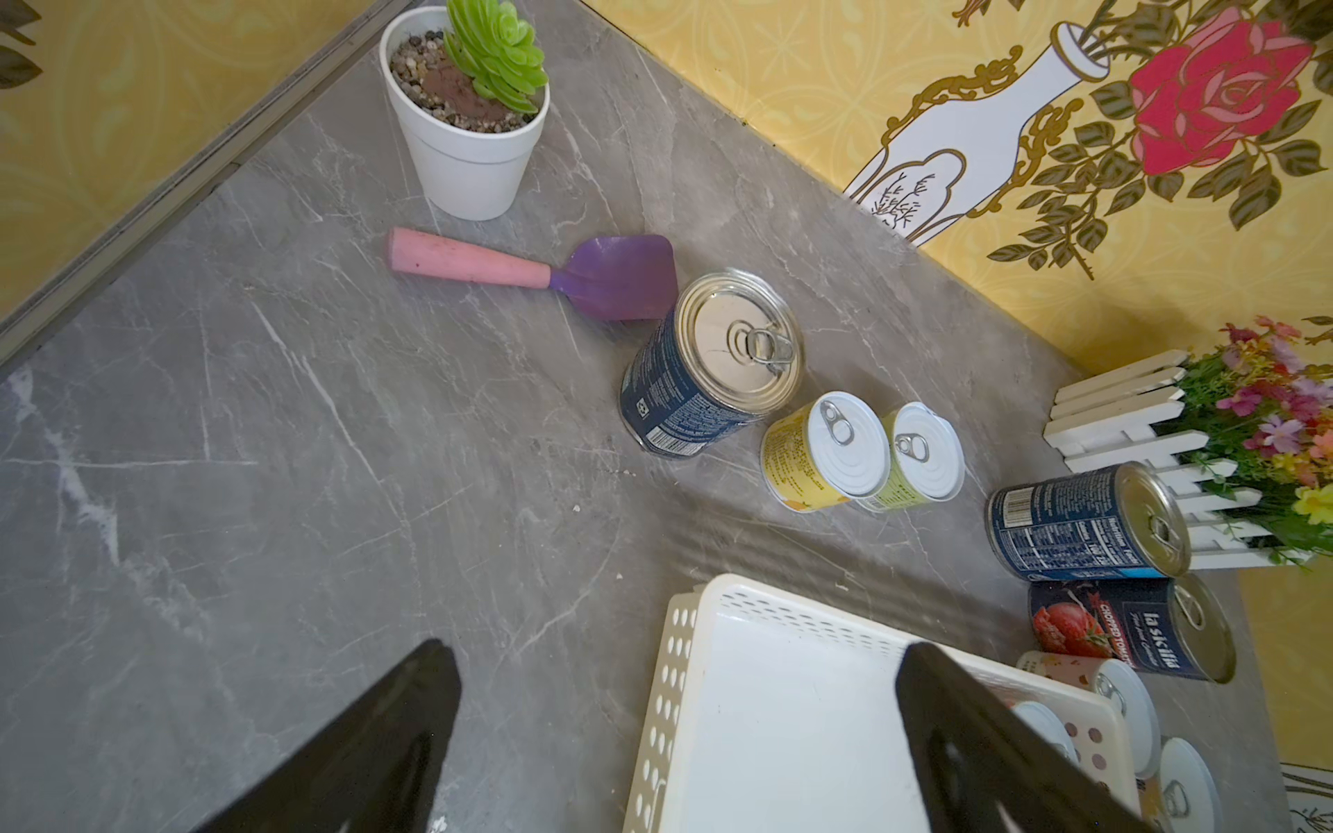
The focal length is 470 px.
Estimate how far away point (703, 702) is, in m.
0.30
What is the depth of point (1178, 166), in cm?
44.1
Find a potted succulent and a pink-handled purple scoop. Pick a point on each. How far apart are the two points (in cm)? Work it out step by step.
Potted succulent: pixel (460, 56), depth ≈ 25.4 cm
Pink-handled purple scoop: pixel (618, 275), depth ≈ 36.4 cm
Offset across the image ≈ 11.2 cm
Depth offset = 36.4 - 25.4 = 11.0 cm
Total distance = √(offset across the image² + depth offset²) = √(11.2² + 11.0²) = 15.7 cm
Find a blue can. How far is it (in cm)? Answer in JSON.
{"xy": [1094, 525], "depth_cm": 37.3}
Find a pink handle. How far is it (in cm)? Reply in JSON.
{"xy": [432, 255], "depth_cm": 29.2}
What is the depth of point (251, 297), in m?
0.27
